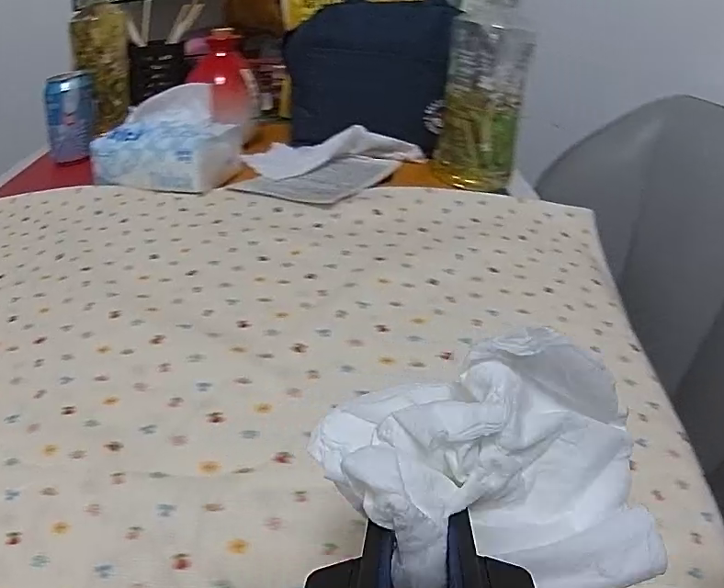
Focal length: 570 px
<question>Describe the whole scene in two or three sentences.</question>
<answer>A black gripper holds a crumpled white tissue over a table covered with a patterned cloth. At the far end are a tissue box, a can, a red bottle, clear containers with plant-like contents and a dark bag. A grey chair stands to the right.</answer>
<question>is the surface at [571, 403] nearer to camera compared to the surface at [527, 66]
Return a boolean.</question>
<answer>True</answer>
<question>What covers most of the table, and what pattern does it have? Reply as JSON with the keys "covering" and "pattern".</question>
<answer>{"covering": "cloth", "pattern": "small multicoloured spots"}</answer>
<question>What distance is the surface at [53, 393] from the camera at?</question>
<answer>Looking through the camera, the surface at [53, 393] is about 29.2 cm away.</answer>
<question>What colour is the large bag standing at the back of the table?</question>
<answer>Dark navy blue</answer>
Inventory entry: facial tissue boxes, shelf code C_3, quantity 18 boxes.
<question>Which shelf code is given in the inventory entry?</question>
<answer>C_3</answer>
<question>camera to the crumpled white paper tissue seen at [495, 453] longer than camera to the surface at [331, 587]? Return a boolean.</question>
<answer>True</answer>
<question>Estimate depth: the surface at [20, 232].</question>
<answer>The camera sees the surface at [20, 232] at a depth of 47.7 cm.</answer>
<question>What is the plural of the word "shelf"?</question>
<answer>The plural of "shelf" is "shelves".</answer>
